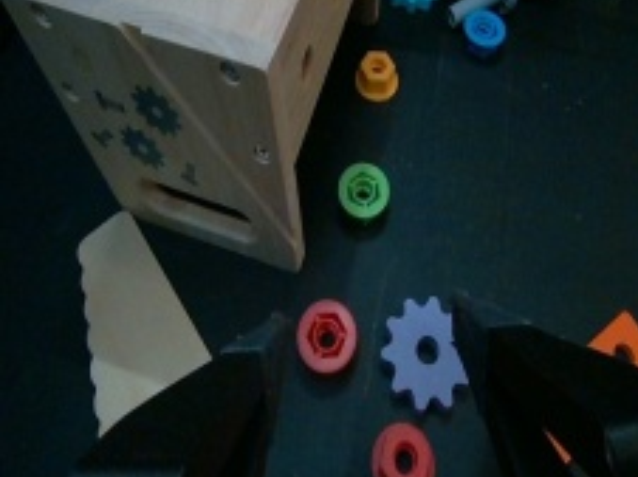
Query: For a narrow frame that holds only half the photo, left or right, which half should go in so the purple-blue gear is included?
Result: right
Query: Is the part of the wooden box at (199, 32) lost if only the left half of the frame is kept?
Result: no
